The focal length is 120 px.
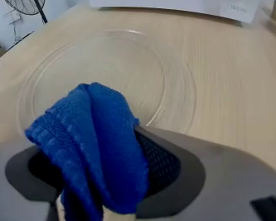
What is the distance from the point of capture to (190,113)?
14.3 centimetres

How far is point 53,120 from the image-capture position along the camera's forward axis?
0.241 ft

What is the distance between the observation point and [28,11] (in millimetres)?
639

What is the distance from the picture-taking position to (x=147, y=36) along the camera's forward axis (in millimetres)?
209

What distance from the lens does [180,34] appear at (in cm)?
20.9

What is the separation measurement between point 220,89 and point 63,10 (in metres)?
1.825

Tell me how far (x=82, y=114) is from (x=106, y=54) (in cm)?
14.1

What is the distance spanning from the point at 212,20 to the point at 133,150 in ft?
1.023

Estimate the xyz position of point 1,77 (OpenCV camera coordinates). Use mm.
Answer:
(-291, -47, 170)

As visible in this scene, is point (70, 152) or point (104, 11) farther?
point (104, 11)

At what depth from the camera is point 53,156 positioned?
0.232ft

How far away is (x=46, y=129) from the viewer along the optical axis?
0.229 feet

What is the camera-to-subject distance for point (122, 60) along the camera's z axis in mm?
181

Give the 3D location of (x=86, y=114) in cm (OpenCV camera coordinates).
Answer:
(-3.7, 0.4, 9.0)

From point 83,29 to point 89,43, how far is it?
75 millimetres

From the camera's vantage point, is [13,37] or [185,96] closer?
[185,96]

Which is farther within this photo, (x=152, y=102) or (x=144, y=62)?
(x=144, y=62)
